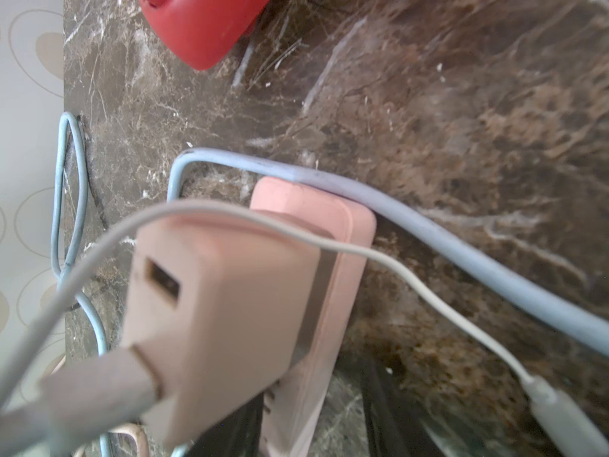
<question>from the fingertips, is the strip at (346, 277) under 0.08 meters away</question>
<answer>yep</answer>
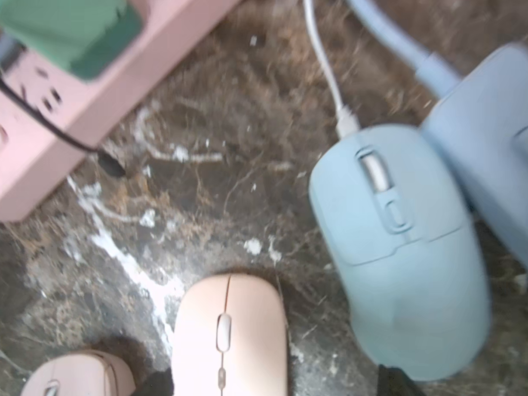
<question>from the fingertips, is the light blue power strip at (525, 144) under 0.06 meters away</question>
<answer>nope</answer>
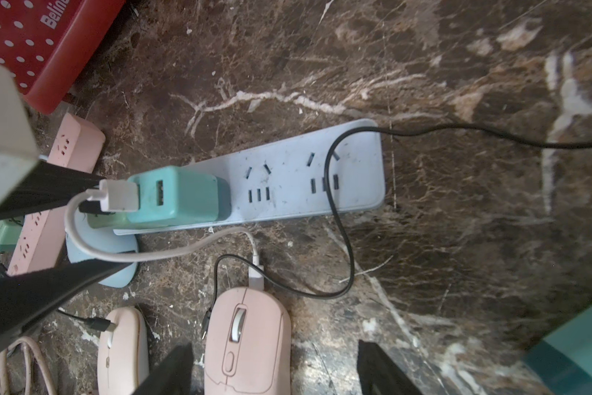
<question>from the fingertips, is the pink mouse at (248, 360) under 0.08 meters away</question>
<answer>yep</answer>
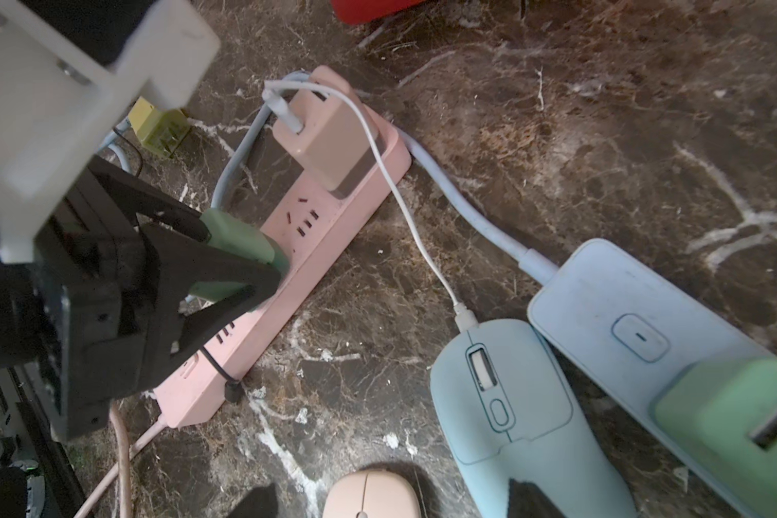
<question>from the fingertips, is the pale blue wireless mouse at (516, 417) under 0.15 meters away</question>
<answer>yep</answer>
